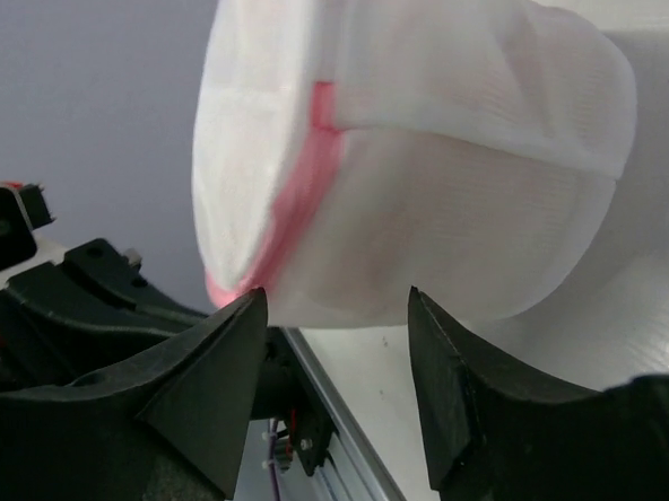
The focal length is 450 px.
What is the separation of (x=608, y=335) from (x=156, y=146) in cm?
61.3

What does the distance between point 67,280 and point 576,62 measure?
23.3 centimetres

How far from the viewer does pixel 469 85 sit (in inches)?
5.03

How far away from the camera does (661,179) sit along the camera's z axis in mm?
176

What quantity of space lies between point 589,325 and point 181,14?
61.7cm

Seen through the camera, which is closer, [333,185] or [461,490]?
[461,490]

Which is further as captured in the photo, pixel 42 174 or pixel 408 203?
pixel 42 174

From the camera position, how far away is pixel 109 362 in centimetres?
20.2

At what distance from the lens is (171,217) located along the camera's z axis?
68.3 cm

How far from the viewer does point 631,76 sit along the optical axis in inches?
6.35

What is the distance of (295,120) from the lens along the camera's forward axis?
0.386 ft

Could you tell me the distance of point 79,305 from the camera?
202 mm

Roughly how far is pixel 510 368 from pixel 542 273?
4.17 inches

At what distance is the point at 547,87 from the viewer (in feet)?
0.473

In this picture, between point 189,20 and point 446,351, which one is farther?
point 189,20

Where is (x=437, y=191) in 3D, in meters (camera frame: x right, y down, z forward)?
(0.032, -0.019, 0.138)

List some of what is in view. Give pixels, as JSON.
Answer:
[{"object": "bulging mesh", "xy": [433, 146]}]

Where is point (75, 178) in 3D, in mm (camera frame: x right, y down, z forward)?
(-353, -98, 613)
